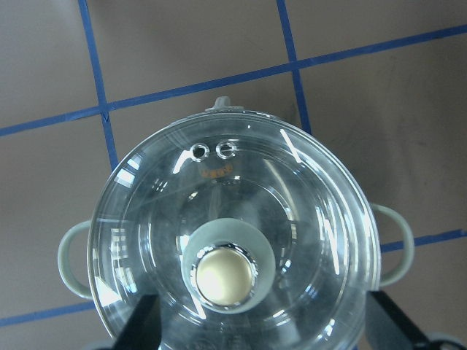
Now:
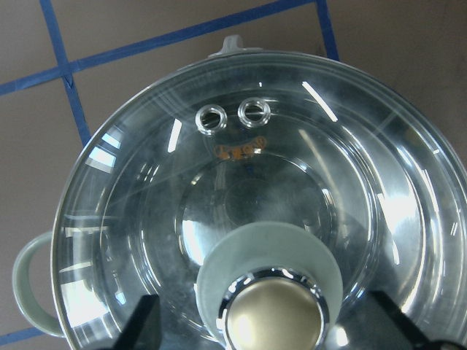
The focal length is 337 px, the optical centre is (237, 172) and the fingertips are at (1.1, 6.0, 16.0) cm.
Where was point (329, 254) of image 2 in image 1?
[268, 244]
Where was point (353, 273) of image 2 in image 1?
[307, 275]
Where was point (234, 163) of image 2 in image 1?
[222, 186]
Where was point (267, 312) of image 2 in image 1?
[221, 268]
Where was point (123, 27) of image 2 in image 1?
[149, 80]
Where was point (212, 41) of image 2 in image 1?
[213, 94]
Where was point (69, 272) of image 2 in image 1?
[99, 259]
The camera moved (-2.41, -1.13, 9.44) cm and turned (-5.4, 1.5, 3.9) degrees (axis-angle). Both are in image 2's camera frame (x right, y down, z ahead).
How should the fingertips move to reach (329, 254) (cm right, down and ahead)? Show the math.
Same point in image 1: (268, 244)
Lens distortion: small
Corrected for the turn = (268, 244) rotated by (5.4, -1.5, -3.9) degrees = (262, 209)
Parallax in x = 262 - 329 = -67 px
Pixels from centre = 262 - 237 = 25 px
Depth = (focal length · move right - pixels from centre · move ahead) / parallax = (337 · (-2.41) - 25 · 9.44) / (-67) = (-812.17 - 236) / (-67) = -1048.17 / (-67) = 15.6 cm
Right of the camera = (x - centre x) · depth / focal length = (329 - 237) · 15.6 / 337 = 4.3 cm
Down from the camera = (y - centre y) · depth / focal length = (254 - 172) · 15.6 / 337 = 3.8 cm
From the fingertips = (right, down, depth) - fingertips = (4.3, 3.8, 15.6) - (1.1, 6.0, 16.0) = (3.2, -2.2, -0.4) cm
Between the fingers? no
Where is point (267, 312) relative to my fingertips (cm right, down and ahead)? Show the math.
Same point in image 1: (221, 268)
Lens distortion: small
Corrected for the turn = (221, 268) rotated by (5.4, -1.5, -3.9) degrees = (218, 236)
Parallax in y = 236 - 312 = -76 px
Pixels from centre = 236 - 172 = 64 px
Depth = (focal length · move down - pixels from centre · move ahead) / parallax = (337 · (-1.13) - 64 · 9.44) / (-76) = (-380.81 - 604.16) / (-76) = -984.97 / (-76) = 13.0 cm
Right of the camera = (x - centre x) · depth / focal length = (267 - 237) · 13.0 / 337 = 1.2 cm
Down from the camera = (y - centre y) · depth / focal length = (312 - 172) · 13.0 / 337 = 5.4 cm
From the fingertips = (right, down, depth) - fingertips = (1.2, 5.4, 13.0) - (1.1, 6.0, 16.0) = (0.1, -0.6, -3.0) cm
Between the fingers? maybe
